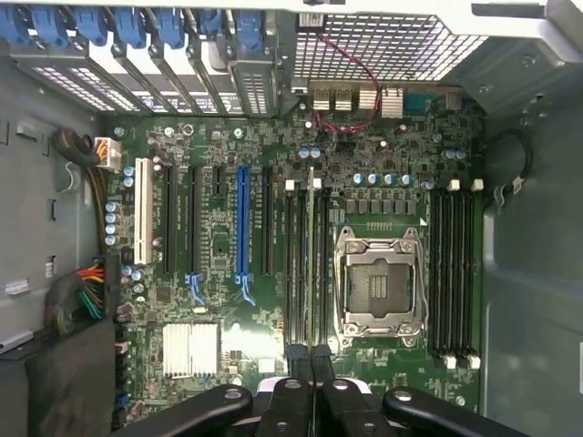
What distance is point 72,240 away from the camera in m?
0.265

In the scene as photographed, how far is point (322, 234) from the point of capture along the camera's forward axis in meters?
0.304

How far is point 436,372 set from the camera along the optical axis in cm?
30.9

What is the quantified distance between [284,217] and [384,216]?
0.281 feet

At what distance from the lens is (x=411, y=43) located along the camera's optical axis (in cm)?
21.3

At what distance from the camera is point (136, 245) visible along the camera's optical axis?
0.938ft

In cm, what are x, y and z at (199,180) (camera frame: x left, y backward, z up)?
(7.7, -30.1, 3.5)

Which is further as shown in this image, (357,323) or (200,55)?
(357,323)

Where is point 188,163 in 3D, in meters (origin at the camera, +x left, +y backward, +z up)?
(0.087, -0.302, 0.050)

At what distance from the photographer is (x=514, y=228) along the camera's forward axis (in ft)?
0.891

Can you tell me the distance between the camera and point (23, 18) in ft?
0.600

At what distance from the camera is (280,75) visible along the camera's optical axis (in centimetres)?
26.2

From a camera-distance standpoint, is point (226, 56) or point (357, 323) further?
point (357, 323)

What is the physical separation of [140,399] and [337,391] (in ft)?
0.880

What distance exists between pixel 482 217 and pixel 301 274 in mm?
165

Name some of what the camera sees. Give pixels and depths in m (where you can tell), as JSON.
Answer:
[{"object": "ram", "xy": [310, 259]}, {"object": "CPU socket", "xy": [377, 282], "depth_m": 0.304}]

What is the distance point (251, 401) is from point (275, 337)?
0.220 meters

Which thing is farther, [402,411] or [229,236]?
[229,236]
